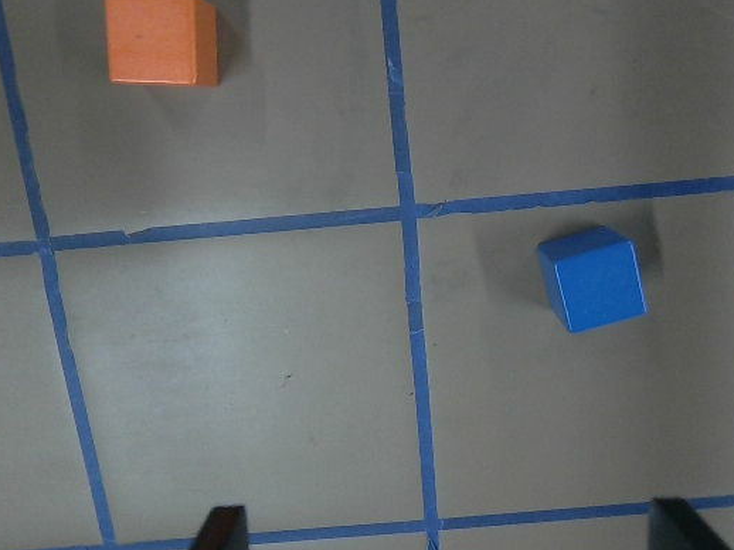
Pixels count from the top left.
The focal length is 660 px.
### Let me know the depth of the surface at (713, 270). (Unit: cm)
44.2cm.

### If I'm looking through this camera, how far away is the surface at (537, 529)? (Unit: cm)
49.6cm.

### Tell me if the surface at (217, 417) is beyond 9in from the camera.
Yes.

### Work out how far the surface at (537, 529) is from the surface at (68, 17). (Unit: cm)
48.0cm.

